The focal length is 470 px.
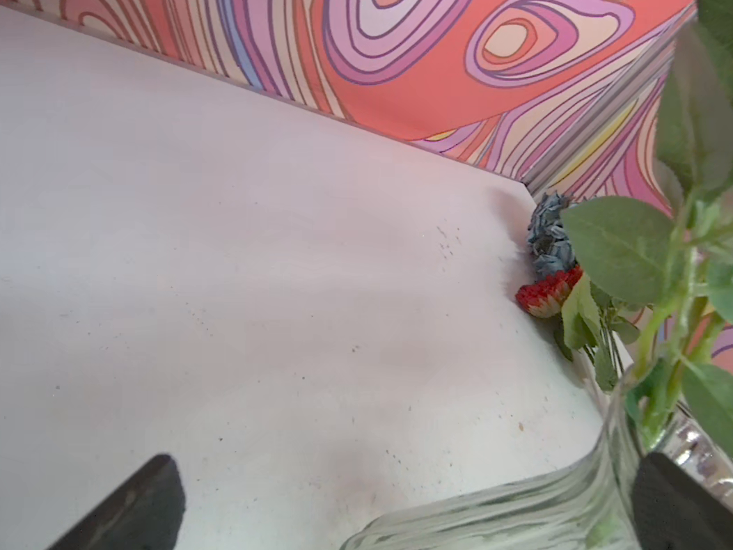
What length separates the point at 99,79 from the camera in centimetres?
40.5

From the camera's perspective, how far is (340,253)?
0.450 m

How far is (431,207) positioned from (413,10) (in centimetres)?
23.0

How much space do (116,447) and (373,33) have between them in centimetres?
47.8

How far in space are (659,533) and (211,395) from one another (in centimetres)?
27.2

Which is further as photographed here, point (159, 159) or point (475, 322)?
point (475, 322)

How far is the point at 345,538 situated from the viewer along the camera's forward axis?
309 mm

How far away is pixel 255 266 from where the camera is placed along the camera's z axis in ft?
1.266

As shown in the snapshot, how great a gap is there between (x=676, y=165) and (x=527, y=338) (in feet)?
1.443

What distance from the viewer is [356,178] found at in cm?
53.3

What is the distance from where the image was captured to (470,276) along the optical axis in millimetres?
549

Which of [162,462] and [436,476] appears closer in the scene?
[162,462]

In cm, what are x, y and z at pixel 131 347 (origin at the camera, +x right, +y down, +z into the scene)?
(-14.0, 3.8, 30.1)

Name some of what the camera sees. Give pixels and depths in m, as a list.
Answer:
- red flower [547,294]: 0.546 m

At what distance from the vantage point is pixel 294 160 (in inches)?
19.29

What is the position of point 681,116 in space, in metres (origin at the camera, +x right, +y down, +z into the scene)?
(0.091, -0.043, 0.123)

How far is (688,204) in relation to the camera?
0.397ft

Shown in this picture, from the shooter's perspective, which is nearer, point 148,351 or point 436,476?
point 148,351
